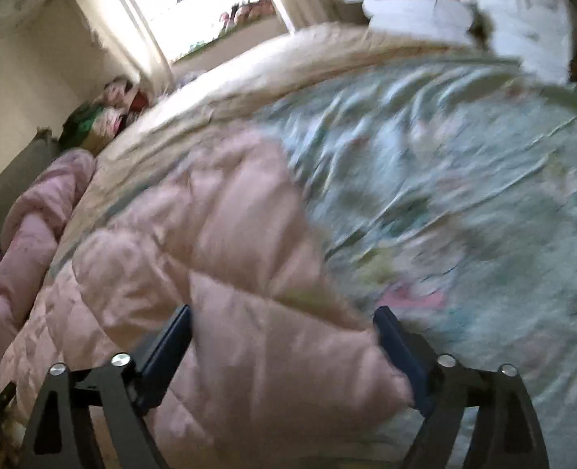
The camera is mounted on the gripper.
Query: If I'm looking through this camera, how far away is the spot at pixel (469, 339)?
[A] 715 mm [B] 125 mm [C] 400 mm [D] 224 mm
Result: B
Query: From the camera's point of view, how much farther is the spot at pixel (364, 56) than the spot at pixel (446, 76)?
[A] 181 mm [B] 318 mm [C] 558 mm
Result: A
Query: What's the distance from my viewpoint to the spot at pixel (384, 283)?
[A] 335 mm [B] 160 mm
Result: B
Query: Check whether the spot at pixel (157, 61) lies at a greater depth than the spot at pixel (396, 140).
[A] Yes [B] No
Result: A
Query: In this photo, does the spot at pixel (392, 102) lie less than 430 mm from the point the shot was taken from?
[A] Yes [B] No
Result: A
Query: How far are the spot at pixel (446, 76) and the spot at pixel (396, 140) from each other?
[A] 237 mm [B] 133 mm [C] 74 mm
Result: A
